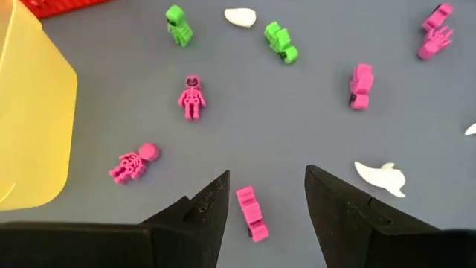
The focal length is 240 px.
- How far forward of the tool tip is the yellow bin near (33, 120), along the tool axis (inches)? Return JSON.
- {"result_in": 1.5}
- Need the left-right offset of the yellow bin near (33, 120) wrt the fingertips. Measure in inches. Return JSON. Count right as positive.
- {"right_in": -5.2}
